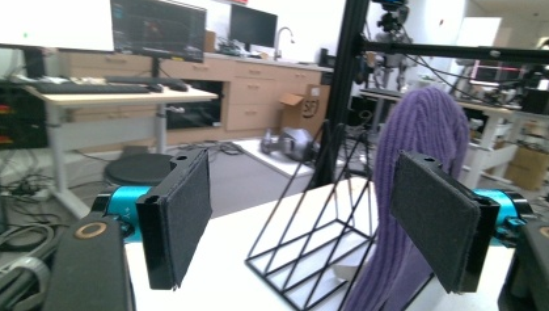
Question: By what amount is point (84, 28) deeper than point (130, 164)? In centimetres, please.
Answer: Roughly 22.8 cm

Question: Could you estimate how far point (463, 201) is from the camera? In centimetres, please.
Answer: Roughly 7.0 cm

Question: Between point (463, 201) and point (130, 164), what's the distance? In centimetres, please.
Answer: Roughly 121.0 cm

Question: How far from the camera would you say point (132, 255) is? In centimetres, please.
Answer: Roughly 34.2 cm

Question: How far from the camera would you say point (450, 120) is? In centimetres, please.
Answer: Roughly 26.0 cm

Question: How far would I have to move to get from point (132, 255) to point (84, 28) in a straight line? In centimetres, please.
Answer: Roughly 143.7 cm

